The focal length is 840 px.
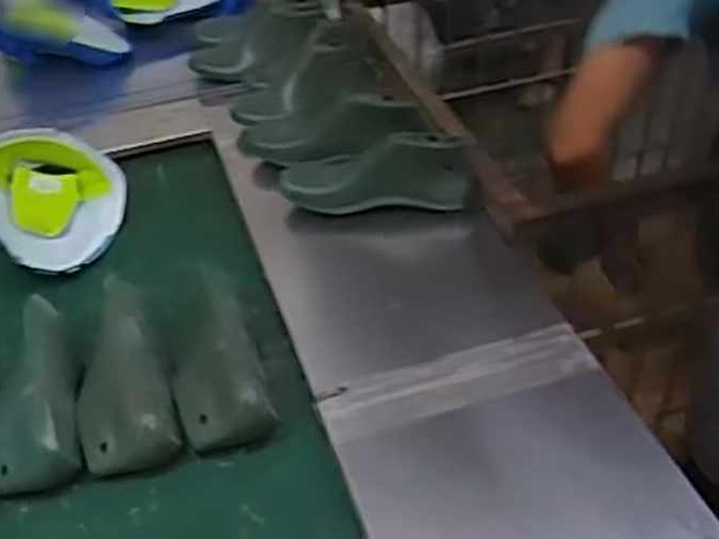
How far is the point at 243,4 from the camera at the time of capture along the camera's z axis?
1291 mm

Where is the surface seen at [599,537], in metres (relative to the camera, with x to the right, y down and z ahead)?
(0.176, 0.197, 0.625)

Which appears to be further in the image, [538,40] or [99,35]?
[538,40]

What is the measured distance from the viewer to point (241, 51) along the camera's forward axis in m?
1.17

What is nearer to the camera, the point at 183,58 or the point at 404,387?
the point at 404,387

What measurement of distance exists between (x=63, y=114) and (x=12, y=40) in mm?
165

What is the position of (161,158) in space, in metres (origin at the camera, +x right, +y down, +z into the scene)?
(-0.254, -0.143, 1.067)

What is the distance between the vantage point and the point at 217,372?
710mm

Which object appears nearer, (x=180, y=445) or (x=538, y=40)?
(x=180, y=445)

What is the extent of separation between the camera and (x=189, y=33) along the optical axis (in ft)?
4.00

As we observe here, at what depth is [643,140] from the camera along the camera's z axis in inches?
65.96

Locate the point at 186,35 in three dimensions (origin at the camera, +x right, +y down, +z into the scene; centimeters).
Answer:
(-25.4, -34.3, 122.3)

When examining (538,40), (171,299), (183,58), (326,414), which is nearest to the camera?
(326,414)

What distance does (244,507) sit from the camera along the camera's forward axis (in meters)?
0.68

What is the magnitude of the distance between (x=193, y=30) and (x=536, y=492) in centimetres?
86.3

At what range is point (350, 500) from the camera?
659 millimetres

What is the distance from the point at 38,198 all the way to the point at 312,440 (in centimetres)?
46.7

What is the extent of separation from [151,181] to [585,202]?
52.3 cm

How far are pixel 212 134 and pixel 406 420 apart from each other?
527mm

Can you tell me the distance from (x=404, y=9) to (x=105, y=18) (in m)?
0.51

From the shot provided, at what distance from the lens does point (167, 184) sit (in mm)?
1028

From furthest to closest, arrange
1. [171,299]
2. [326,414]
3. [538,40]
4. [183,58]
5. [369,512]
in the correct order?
[538,40] → [183,58] → [171,299] → [326,414] → [369,512]

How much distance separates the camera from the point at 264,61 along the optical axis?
114.5 centimetres
